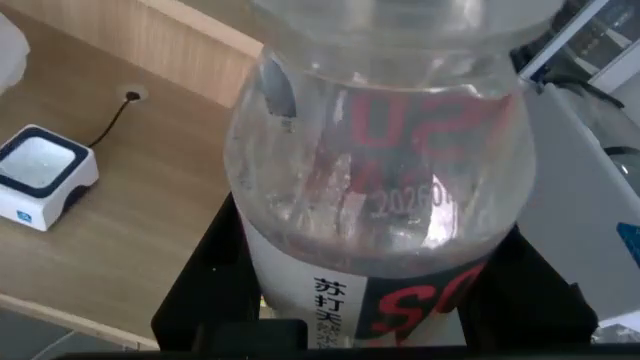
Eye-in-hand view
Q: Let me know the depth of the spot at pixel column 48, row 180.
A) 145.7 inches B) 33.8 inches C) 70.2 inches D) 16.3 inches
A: D
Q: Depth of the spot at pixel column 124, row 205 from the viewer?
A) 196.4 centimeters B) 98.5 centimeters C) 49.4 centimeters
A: C
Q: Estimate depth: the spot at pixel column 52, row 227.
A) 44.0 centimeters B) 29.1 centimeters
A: A
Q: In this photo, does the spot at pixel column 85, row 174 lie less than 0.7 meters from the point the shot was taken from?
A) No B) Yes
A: B
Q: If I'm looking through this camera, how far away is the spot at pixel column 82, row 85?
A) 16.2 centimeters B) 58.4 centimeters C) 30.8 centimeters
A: B
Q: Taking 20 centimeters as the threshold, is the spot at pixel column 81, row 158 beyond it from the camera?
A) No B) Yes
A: B
